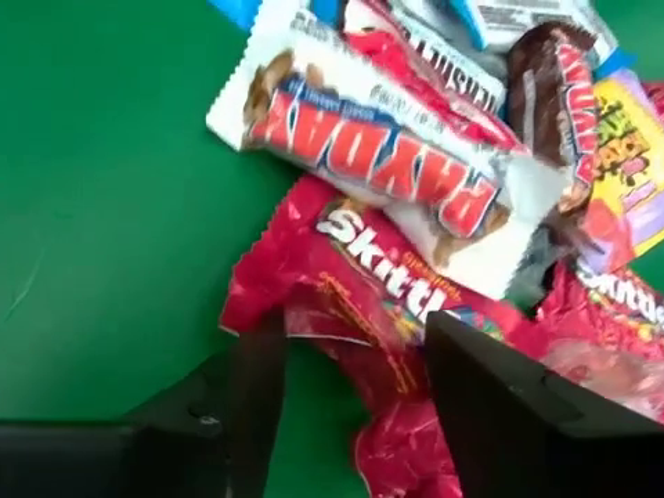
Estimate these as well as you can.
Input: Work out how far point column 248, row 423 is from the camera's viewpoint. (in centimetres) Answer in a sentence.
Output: The distance from the camera to point column 248, row 423 comes out to 7 cm.
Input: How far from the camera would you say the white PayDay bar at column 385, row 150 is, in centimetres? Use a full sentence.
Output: In this image, the depth of the white PayDay bar at column 385, row 150 is roughly 12 cm.
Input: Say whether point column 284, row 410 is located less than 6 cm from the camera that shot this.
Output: no
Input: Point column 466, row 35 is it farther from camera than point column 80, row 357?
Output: yes
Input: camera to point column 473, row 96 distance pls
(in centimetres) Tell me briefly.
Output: The depth of point column 473, row 96 is 17 cm.
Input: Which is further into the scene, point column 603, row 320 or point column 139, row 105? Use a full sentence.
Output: Of point column 603, row 320 and point column 139, row 105, the one with the larger depth is point column 603, row 320.
